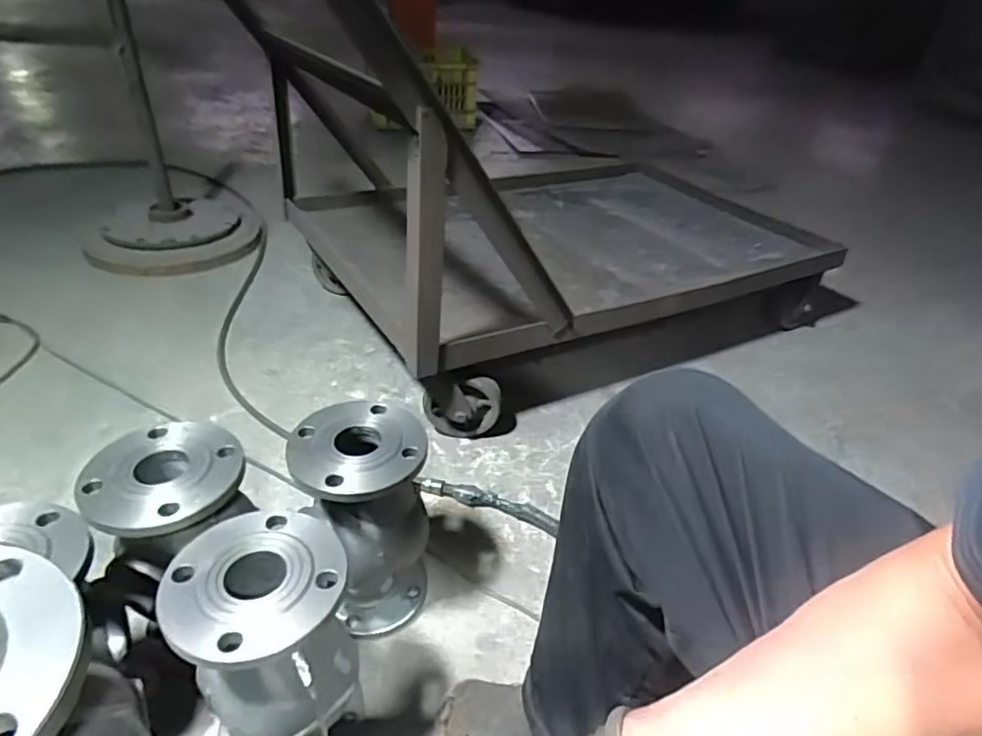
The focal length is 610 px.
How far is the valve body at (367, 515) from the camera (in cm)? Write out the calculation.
Opposite edges: (330, 405), (409, 621)
Real size ≈ 28.9 cm
Size in the image = √((409 − 330)² + (621 − 405)²) = 230 px
Depth = focal length × real size ÷ size in the image = 610 × 28.9 ÷ 230 = 76.6 cm
